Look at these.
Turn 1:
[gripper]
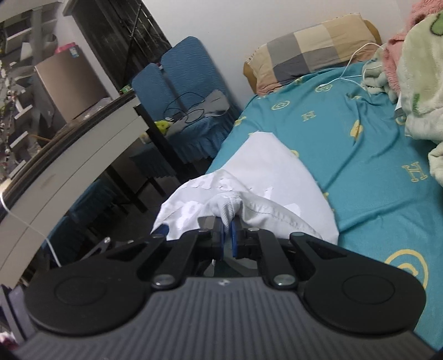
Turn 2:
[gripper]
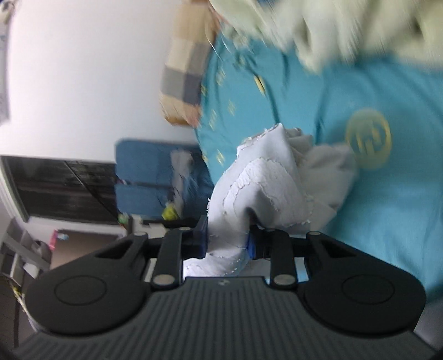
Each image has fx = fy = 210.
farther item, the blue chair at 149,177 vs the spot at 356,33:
blue chair at 149,177
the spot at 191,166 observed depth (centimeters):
125.0
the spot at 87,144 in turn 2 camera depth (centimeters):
133.3
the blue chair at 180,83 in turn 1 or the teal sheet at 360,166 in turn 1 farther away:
blue chair
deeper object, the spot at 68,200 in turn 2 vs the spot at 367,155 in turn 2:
spot at 68,200 in turn 2
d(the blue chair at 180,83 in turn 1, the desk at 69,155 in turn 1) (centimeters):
103.3
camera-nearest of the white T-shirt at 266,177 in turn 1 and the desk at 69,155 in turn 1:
white T-shirt
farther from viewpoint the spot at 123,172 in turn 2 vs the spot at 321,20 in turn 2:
spot at 123,172 in turn 2
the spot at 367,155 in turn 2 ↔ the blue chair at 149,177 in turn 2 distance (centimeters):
155.8
